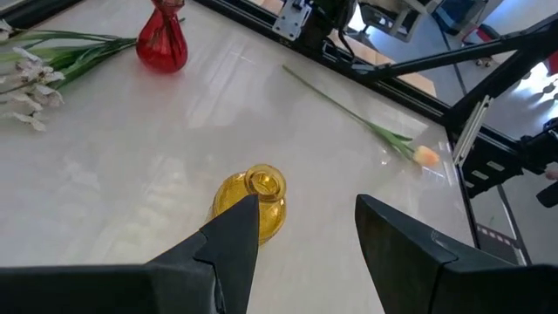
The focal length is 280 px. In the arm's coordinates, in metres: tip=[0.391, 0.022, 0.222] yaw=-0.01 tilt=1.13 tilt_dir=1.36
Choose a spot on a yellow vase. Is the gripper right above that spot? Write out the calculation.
Yellow vase: pixel (273, 213)
Where the gripper would land: below the image
Error right in the image ~ 0.025 m
Error up in the image ~ 0.065 m
Image right, in the arm's axes = (cos(yaw), sin(yaw)) = (cos(-0.01), sin(-0.01)) = (1.000, -0.010)
Image up, in the arm's axes = (-sin(yaw), cos(yaw)) = (0.010, 1.000)
Move = error right * image right + error up * image up = 0.025 * (1.000, -0.010) + 0.065 * (0.010, 1.000) = (0.026, 0.065) m
Target = tip + move = (0.391, 0.022) + (0.026, 0.065) = (0.417, 0.087) m
Distance to move = sqrt(0.026**2 + 0.065**2) = 0.070 m
Lined up (within 0.02 m)? 0.070 >= 0.02, so no
